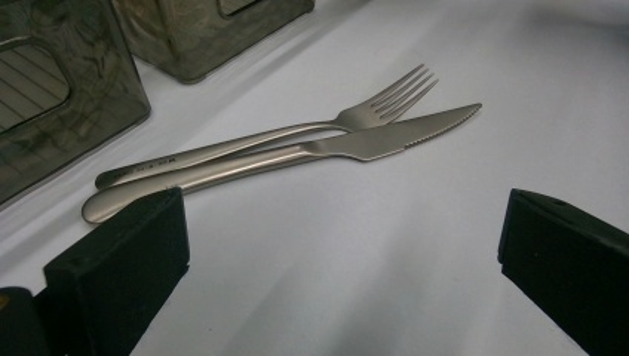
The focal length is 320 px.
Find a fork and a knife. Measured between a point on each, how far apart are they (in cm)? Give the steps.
Fork: at (383, 107), depth: about 20.8 cm
Knife: at (368, 144), depth: about 18.2 cm
Offset across the image: about 3.0 cm
Depth offset = 20.8 - 18.2 = 2.6 cm
Distance = sqrt(offset across the image^2 + depth offset^2) = sqrt(3.0^2 + 2.6^2) = 4.0 cm
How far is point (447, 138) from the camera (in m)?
0.194
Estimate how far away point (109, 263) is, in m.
0.060
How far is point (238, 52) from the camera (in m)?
0.225
